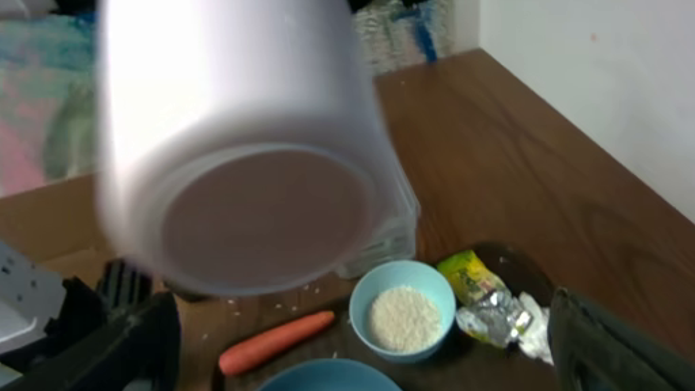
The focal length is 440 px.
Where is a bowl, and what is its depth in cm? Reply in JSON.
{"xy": [406, 272], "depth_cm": 53.8}
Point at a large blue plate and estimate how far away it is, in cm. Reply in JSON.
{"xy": [327, 386], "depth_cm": 46.0}
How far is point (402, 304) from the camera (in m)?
0.530
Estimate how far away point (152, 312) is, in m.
0.081
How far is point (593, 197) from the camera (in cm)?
63.6
